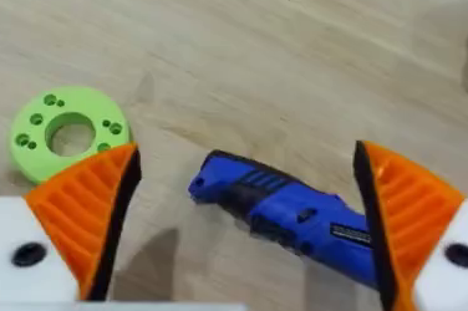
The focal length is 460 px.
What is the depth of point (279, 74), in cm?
43.8
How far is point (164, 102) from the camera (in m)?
0.404
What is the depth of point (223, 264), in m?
0.355
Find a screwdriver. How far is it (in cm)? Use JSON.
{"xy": [285, 214], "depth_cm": 34.1}
